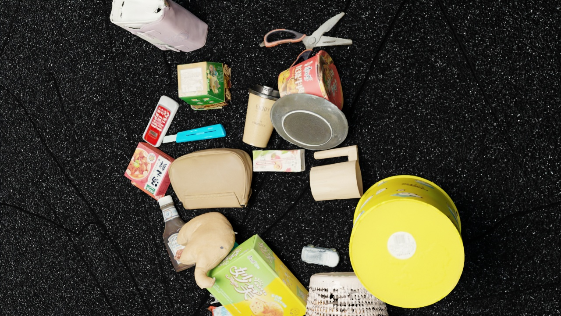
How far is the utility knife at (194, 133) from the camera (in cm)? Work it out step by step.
Edge pixels: (163, 139), (225, 129)
Actual span across the line of sight ≈ 16.4 cm
Span in pixels = √((225 - 163)² + (139 - 129)²) = 63 px
Focal length ≈ 400 px
Distance = focal length · actual span / span in pixels = 400 · 16.4 / 63 = 104.1 cm
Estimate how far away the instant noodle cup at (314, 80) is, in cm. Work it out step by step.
Edge pixels: (277, 81), (341, 82)
Actual span across the line of sight ≈ 14.2 cm
Span in pixels = √((341 - 277)² + (82 - 81)²) = 64 px
Distance = focal length · actual span / span in pixels = 400 · 14.2 / 64 = 88.8 cm
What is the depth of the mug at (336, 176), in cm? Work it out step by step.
Edge pixels: (336, 148), (336, 199)
Actual span across the line of sight ≈ 11.6 cm
Span in pixels = 199 - 148 = 51 px
Distance = focal length · actual span / span in pixels = 400 · 11.6 / 51 = 91.0 cm
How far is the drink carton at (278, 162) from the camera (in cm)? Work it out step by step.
Edge pixels: (252, 161), (304, 160)
Actual span across the line of sight ≈ 12.5 cm
Span in pixels = √((304 - 252)² + (161 - 160)²) = 52 px
Distance = focal length · actual span / span in pixels = 400 · 12.5 / 52 = 96.2 cm
